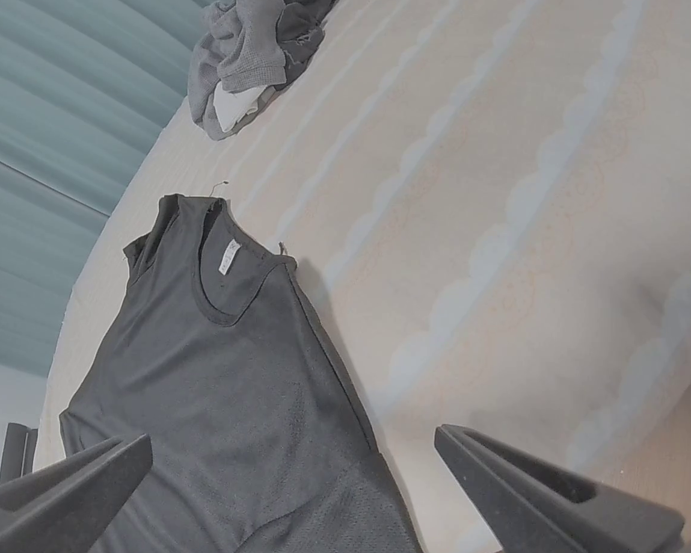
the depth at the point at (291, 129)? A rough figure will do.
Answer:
Around 30 cm.
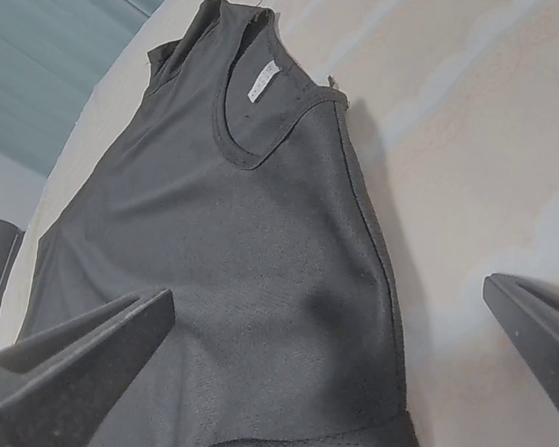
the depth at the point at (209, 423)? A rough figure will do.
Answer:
Around 15 cm.
